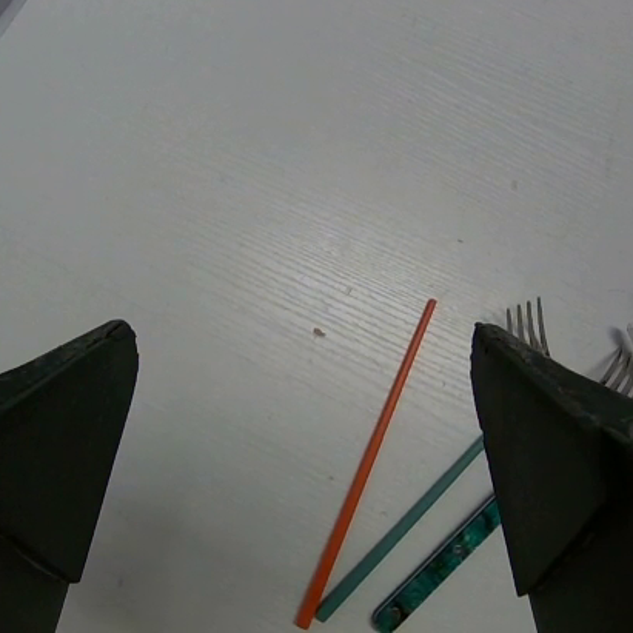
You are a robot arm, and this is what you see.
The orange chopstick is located 8.3 inches from the end effector's fingertips.
